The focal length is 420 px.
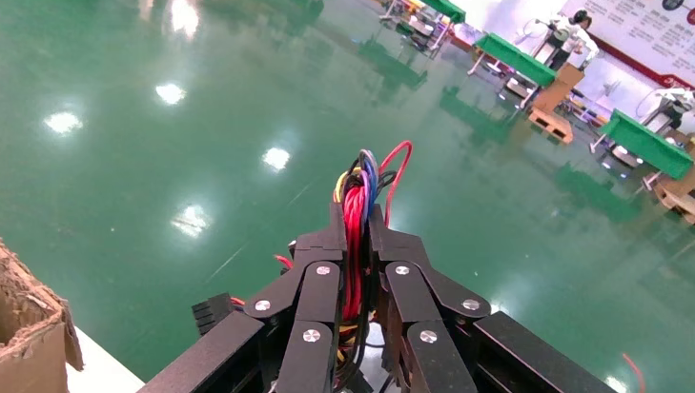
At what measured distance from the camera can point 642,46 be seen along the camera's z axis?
530.5cm

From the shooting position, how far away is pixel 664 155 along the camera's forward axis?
4110 mm

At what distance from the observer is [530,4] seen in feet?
17.542

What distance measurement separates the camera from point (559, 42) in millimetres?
4283

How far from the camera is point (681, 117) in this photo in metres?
4.317

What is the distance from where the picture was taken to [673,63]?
17.289ft

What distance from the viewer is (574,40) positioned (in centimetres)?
416.9

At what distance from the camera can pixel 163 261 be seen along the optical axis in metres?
1.178
